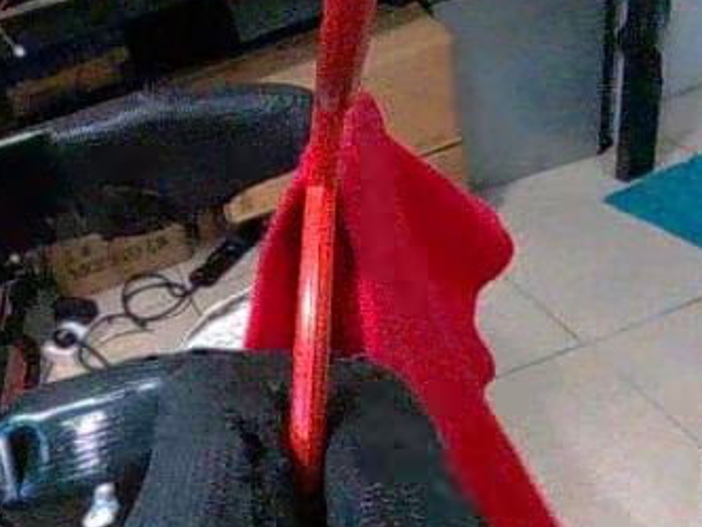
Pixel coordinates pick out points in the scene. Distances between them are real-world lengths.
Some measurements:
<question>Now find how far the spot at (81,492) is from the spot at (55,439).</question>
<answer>Around 9 millimetres</answer>
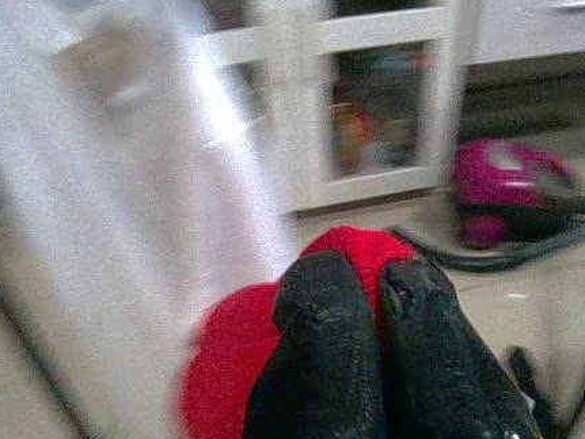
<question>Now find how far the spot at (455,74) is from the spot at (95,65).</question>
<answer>Around 925 millimetres</answer>
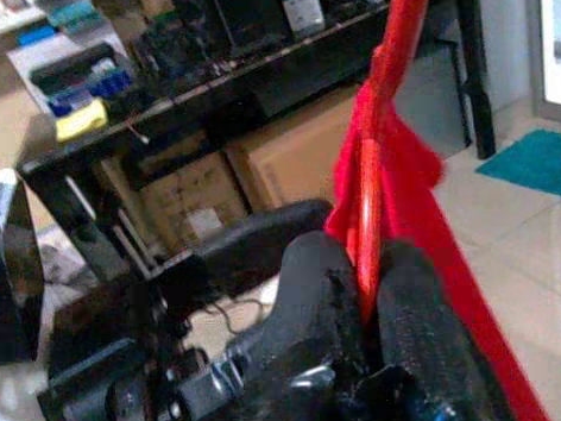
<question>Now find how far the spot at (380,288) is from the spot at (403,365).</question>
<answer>Around 14 millimetres</answer>
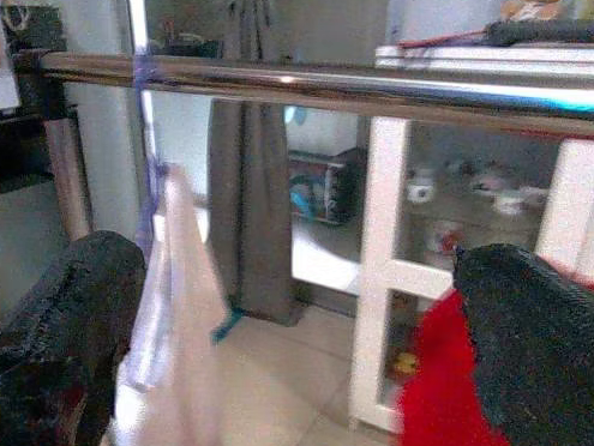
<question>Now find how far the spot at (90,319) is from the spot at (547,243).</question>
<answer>Around 805 millimetres</answer>
